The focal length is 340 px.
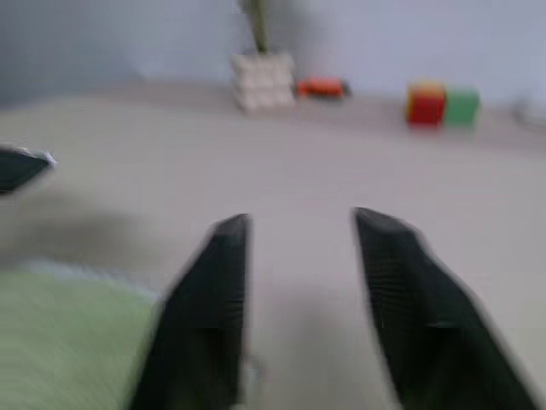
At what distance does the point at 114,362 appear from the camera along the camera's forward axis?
0.154 m

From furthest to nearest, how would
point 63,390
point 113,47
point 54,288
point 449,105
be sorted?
point 113,47 → point 449,105 → point 54,288 → point 63,390

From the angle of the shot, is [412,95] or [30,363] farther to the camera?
[412,95]

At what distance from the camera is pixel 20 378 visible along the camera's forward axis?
0.149 metres

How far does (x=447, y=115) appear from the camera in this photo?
1.419 feet

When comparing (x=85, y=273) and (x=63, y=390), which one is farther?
(x=85, y=273)

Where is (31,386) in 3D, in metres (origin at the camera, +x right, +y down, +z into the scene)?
(-0.105, 0.080, 0.146)

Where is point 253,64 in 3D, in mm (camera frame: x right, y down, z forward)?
(-24, -206, 500)

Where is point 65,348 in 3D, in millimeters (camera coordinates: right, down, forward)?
(-98, 70, 160)

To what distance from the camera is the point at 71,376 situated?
15.0 centimetres

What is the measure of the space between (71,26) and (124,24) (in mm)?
162

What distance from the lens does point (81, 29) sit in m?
0.837

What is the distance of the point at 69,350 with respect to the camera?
0.524 feet

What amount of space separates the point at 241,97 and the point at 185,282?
494mm

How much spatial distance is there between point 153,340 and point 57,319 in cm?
14.5

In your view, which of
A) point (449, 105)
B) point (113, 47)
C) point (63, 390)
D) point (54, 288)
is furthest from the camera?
point (113, 47)

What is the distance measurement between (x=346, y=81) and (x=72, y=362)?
0.576 metres

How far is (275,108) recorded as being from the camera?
0.529 m

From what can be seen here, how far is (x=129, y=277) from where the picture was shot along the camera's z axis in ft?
0.692

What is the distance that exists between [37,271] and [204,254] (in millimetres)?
188

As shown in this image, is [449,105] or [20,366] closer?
[20,366]

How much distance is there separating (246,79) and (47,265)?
0.382m

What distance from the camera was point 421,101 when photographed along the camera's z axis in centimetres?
42.8
